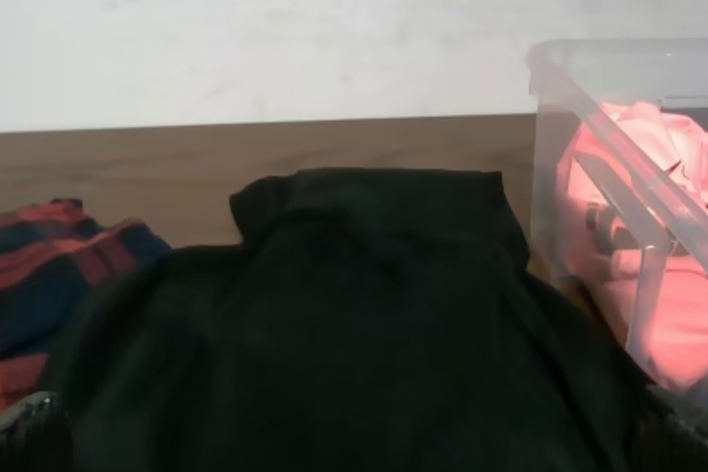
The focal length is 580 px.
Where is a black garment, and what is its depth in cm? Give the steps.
Location: (350, 359)
Endpoints: (54, 352), (622, 352)
Apparent span = 622 - 54 = 568 px
True span ≈ 25.7 cm
Depth = focal length · true span / apparent span = 580 · 25.7 / 568 = 26.2 cm
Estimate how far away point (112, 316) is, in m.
0.276
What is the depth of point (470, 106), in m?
0.615
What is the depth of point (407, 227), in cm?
35.8
